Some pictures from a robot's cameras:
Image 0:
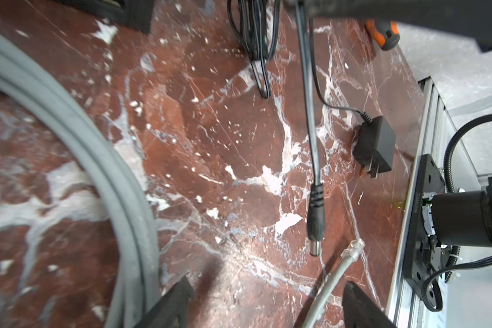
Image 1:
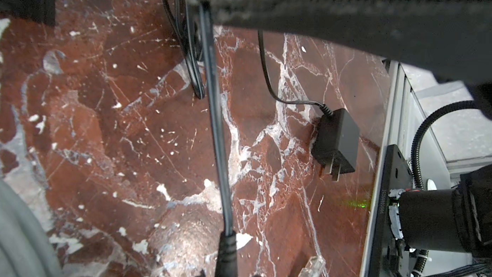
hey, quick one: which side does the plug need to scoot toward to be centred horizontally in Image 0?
Left
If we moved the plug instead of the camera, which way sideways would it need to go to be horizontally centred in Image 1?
Left
